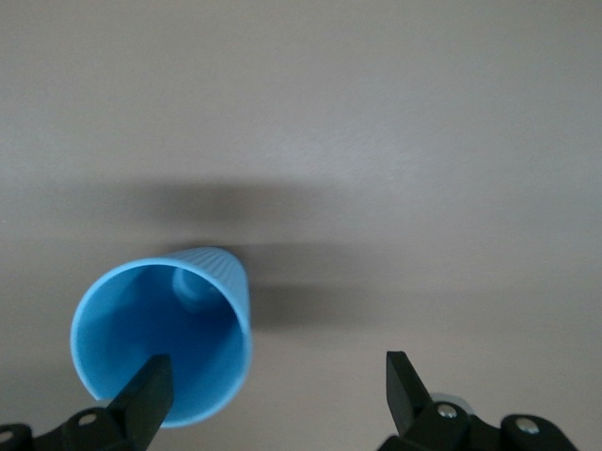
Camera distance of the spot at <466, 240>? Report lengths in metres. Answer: about 0.272 metres
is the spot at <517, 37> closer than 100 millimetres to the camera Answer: no
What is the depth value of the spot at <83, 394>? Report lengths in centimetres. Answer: about 27.9 centimetres
